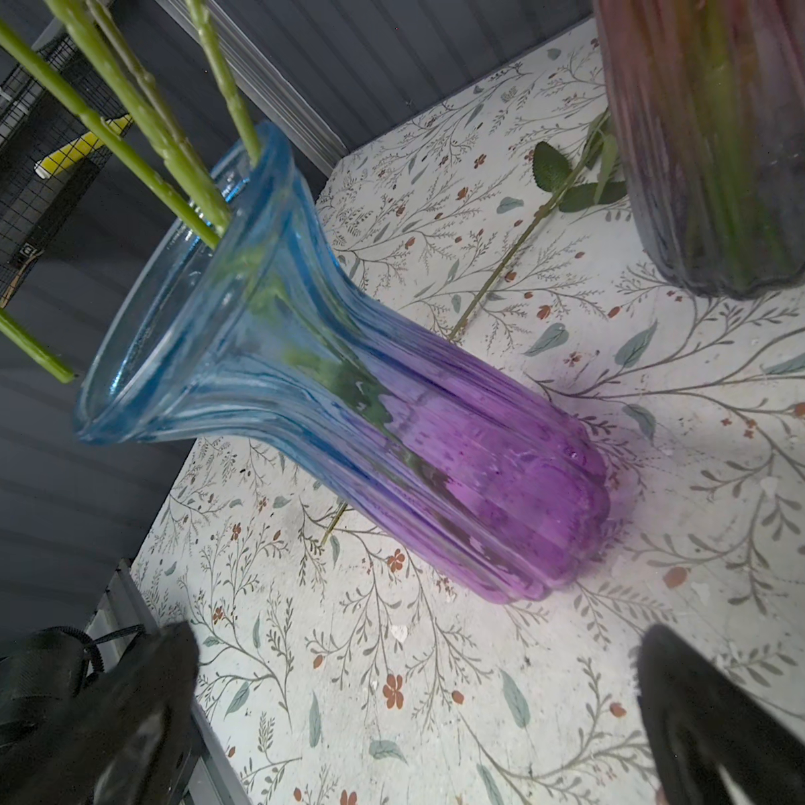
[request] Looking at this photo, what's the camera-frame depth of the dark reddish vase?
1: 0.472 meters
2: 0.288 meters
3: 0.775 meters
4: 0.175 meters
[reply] 4
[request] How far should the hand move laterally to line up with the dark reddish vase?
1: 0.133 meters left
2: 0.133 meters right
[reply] 2
